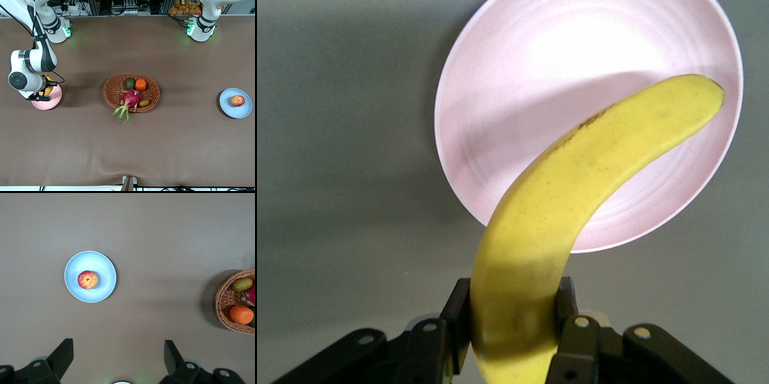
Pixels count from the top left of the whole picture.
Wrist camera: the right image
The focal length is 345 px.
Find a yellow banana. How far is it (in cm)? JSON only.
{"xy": [606, 170], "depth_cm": 14.1}
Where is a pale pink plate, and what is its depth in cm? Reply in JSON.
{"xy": [544, 63], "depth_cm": 21.0}
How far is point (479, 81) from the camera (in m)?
0.205
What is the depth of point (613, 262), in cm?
30.6
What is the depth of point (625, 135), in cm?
14.8
